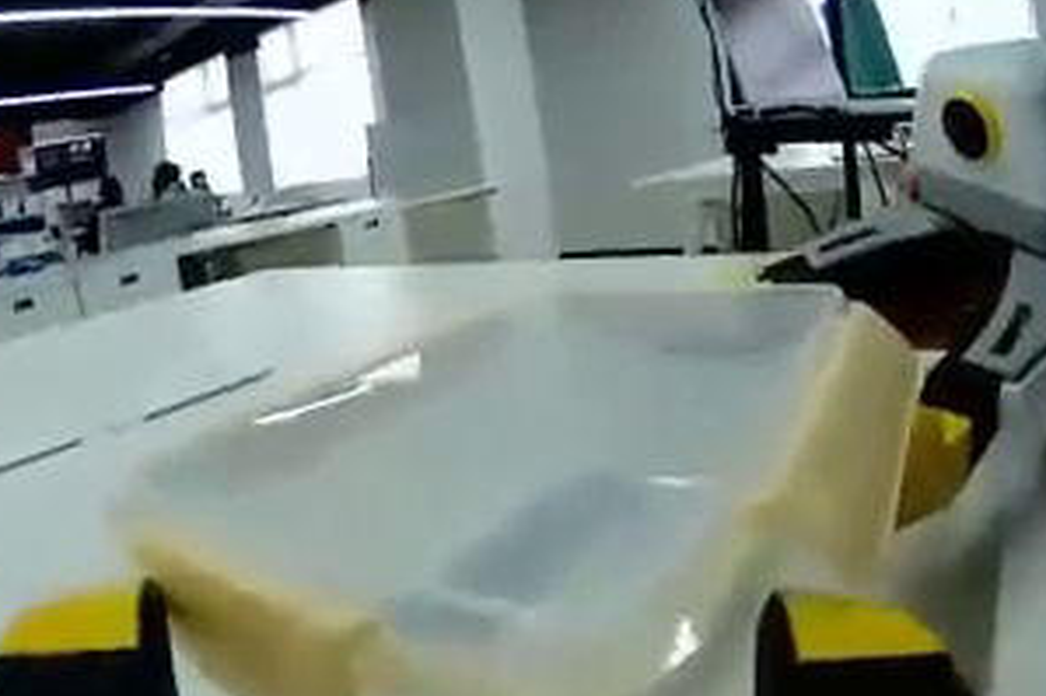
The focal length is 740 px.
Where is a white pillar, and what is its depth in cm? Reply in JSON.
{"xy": [456, 75], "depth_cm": 437.6}
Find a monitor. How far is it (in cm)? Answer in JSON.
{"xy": [774, 57], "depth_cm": 87.7}
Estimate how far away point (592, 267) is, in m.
0.838
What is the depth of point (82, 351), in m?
0.746
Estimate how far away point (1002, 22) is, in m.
3.425
